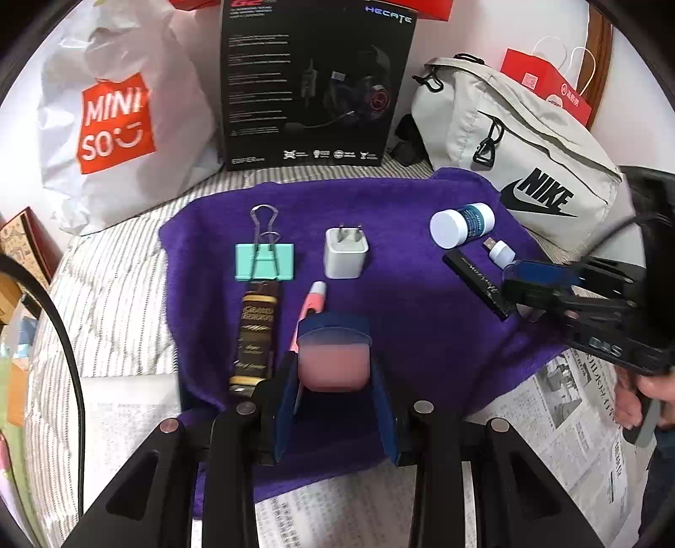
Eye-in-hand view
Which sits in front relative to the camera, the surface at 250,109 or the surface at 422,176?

The surface at 250,109.

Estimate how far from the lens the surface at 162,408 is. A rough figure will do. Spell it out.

One hundred twenty-four millimetres.

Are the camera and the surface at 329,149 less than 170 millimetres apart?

No.

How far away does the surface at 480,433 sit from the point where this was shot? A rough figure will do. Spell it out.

Sixty-six millimetres.

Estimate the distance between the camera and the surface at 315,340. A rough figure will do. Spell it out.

One hundred sixteen millimetres.

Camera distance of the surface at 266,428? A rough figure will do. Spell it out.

Seventy millimetres.

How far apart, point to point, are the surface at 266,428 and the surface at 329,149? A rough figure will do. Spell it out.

Three hundred fifteen millimetres.

